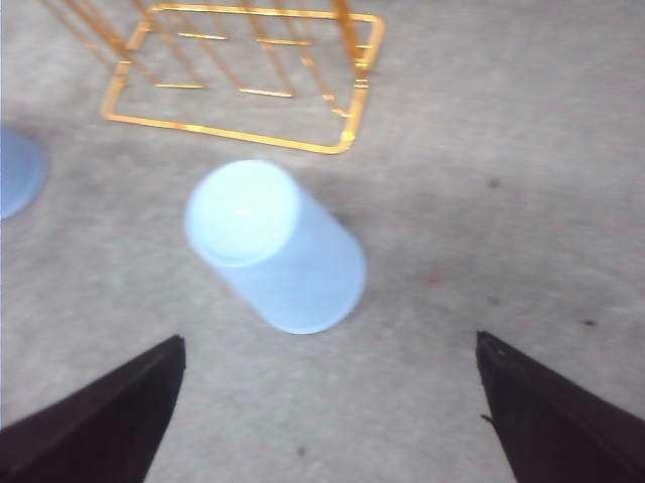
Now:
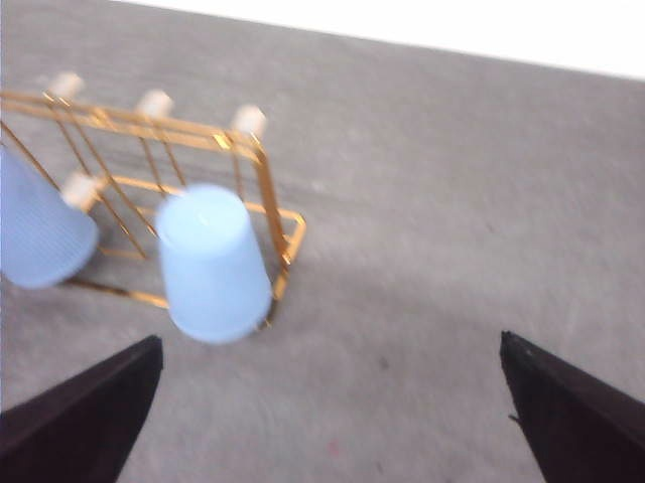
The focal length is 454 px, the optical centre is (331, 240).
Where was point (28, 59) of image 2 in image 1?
out of view
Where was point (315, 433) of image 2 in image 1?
[407, 257]
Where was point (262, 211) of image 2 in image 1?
[330, 18]
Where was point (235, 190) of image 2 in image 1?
[293, 2]
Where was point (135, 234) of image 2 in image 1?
[192, 63]
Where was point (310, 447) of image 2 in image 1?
[402, 272]
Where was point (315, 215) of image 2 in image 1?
[396, 13]
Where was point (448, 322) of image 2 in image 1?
[578, 122]
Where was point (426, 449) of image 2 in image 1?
[547, 270]
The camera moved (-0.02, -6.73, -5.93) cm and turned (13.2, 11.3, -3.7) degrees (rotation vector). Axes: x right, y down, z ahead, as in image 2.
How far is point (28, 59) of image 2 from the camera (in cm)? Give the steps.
Match in image 1: out of view, so can't triangulate
Depth by eye: about 62.0 cm
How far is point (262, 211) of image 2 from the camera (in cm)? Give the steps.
Match in image 1: (330, 18)
Lens distortion: small
Without the rotation = (330, 18) rotated by (-13.2, -11.3, 3.7) degrees = (253, 132)
Shift in y = 132 - 211 = -79 px
Pixels from centre = 132 - 240 = -108 px
Depth = (focal length * move down - pixels from centre * move ahead) / shift = (454 * (-6.73) - (-108) * (-5.93)) / (-79) = (-3055.42 - 640.44) / (-79) = -3695.86 / (-79) = 46.8 cm
